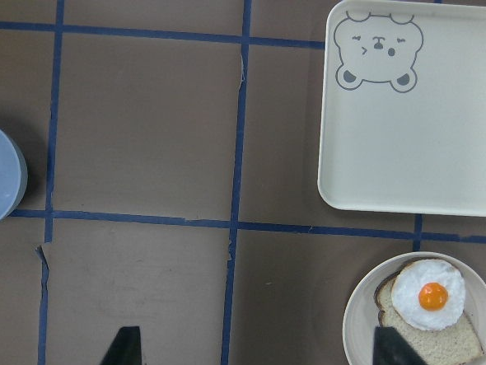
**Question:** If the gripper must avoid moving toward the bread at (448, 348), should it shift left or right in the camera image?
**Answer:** left

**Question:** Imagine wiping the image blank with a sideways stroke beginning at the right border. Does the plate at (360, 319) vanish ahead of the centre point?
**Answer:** yes

